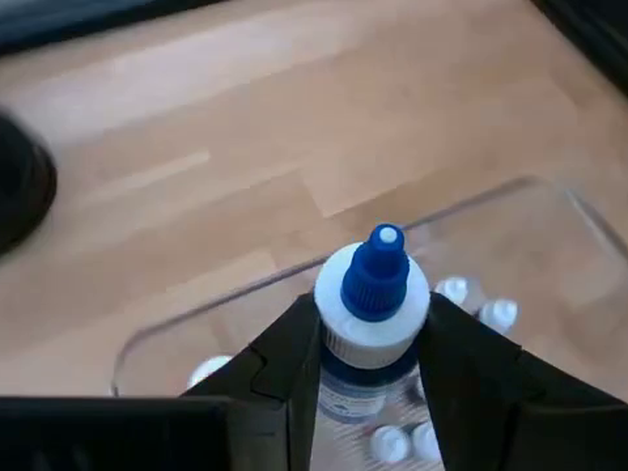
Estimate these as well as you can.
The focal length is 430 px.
The white collar near (368,343) and pixel (250,241) differ in depth, and the closer of them is the white collar near (368,343).
Along the camera's viewing axis, the blue-capped food coloring bottle near (377,274) is 8.2cm out.
Pixel (301,152) and the white collar near (368,343) sit about 26.5cm from each other.
The depth of pixel (131,344) is 26.3cm.
Looking through the camera, pixel (315,347) is about 8.7cm away.
The distance between the lens and pixel (346,283) is 8.9cm.
Straight-line distance, the blue-capped food coloring bottle near (377,274) to pixel (368,199): 24.6cm.
Checking pixel (368,199) against pixel (385,278), the one with less depth is pixel (385,278).
